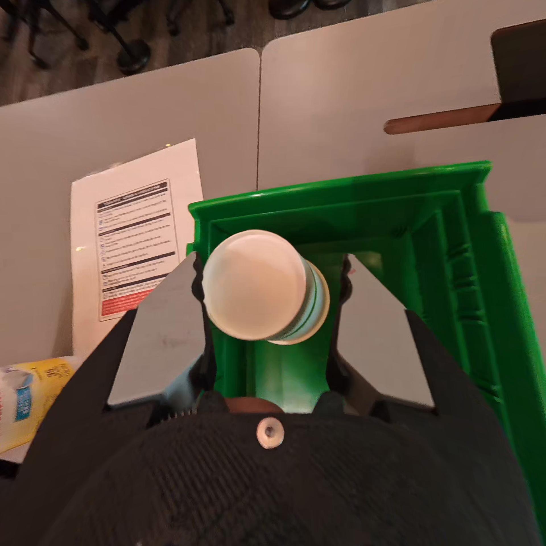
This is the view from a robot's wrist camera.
Query: what is distance of the spot at (438, 162) to the camera
In mm, please. Answer in JSON.
Result: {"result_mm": 250}
Query: Could you estimate how far the spot at (478, 436) is from the camera, in mm? Answer in JSON.
Result: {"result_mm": 53}
Query: How far does the camera sit from the spot at (84, 494), in mm? Answer in JSON.
Result: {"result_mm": 42}
Query: Estimate depth: the spot at (486, 246). In mm, please. Answer in JSON.
Result: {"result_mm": 147}
Query: How far off is the spot at (478, 436) from the spot at (123, 457), in mm? Answer in JSON.
Result: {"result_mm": 78}
Query: Where along the depth axis is the spot at (107, 481), counting from the camera, in mm? Answer in JSON.
Result: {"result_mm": 43}
Query: Okay, how far behind the spot at (123, 457) does the spot at (109, 52) sit, in mm? Answer in JSON.
Result: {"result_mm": 1522}
